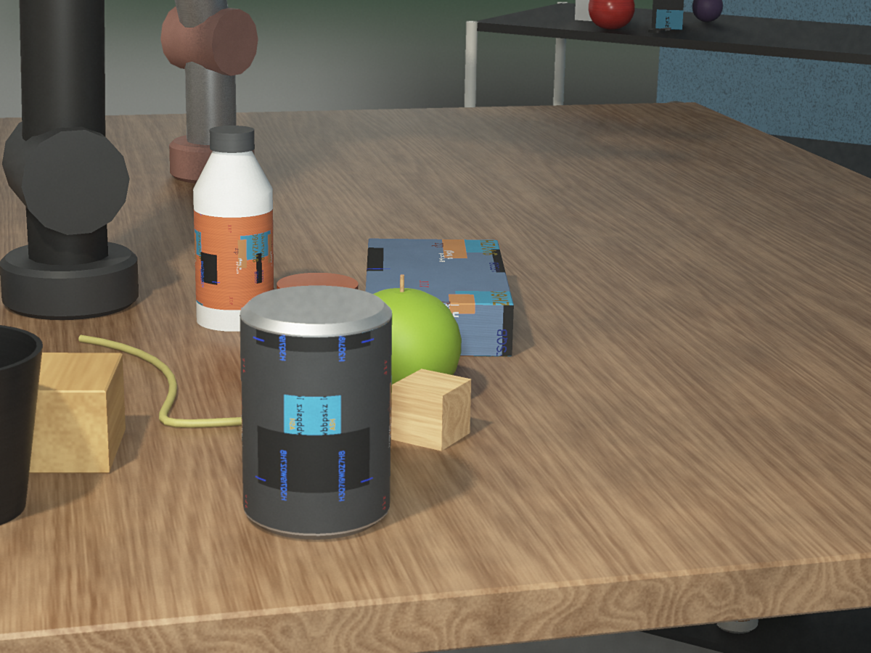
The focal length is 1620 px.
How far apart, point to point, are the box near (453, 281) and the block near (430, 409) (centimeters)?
approx. 21.5 cm
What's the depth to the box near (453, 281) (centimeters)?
approx. 110.3 cm
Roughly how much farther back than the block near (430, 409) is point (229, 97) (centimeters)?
approx. 64.2 cm
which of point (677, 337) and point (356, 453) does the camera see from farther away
point (677, 337)
